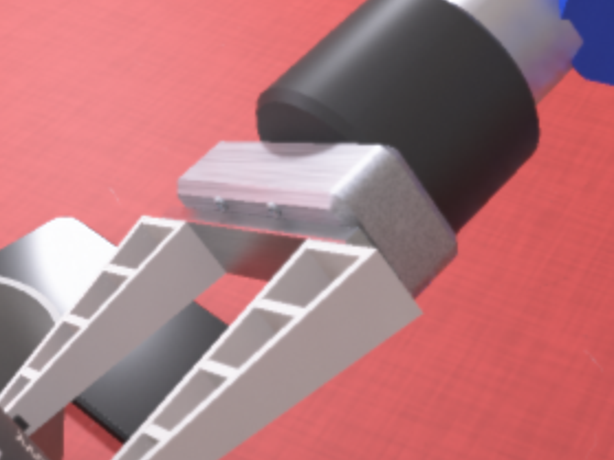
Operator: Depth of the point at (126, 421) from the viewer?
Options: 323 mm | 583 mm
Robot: 583 mm
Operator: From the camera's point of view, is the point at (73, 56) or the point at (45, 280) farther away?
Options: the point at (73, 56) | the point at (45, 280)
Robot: the point at (73, 56)
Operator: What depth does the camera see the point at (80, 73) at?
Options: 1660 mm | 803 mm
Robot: 803 mm
